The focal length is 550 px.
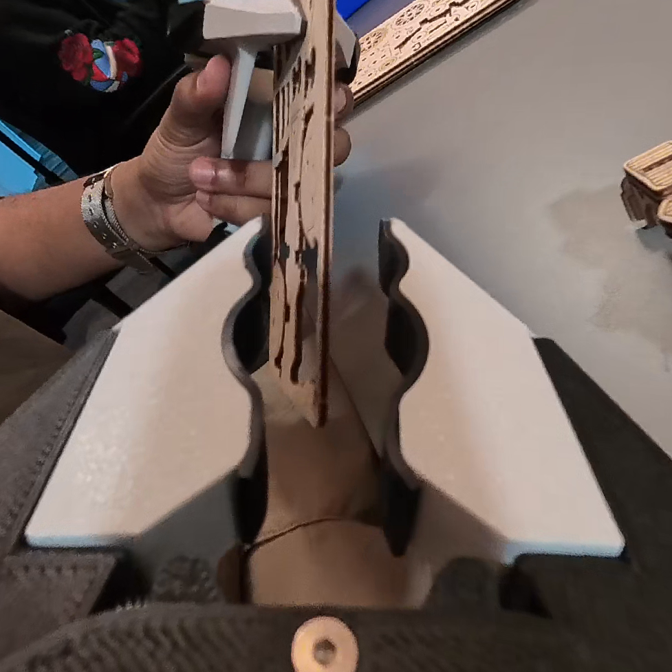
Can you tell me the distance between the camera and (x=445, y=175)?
10.67 inches

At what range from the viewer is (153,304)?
10.0 cm

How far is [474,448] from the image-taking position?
76mm

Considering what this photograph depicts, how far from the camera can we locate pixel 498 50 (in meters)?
0.312

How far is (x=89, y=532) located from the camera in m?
0.067

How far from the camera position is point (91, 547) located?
6.6 cm

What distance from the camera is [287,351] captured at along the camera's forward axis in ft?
0.493
